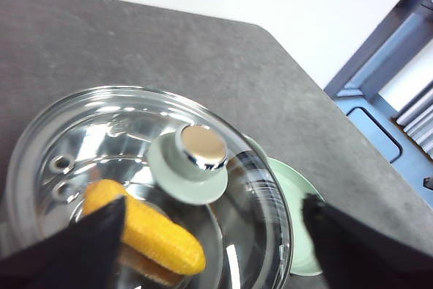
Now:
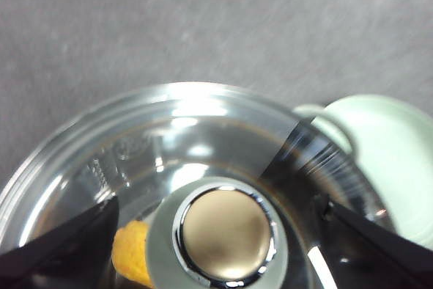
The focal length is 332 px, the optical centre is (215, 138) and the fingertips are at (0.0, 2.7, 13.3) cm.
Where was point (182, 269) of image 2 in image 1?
[177, 151]
